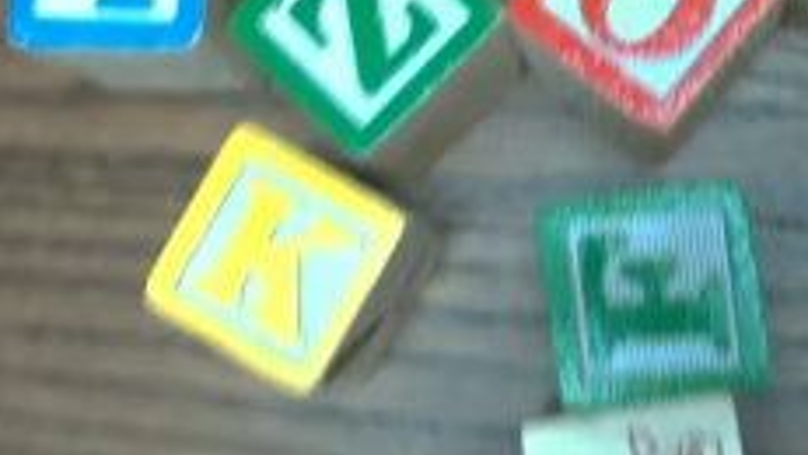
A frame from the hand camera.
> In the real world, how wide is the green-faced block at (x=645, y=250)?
2.8 centimetres.
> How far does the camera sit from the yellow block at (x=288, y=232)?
16.3 centimetres.
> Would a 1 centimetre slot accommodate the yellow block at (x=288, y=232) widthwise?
No.
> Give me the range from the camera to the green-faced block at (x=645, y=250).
15.8 centimetres.
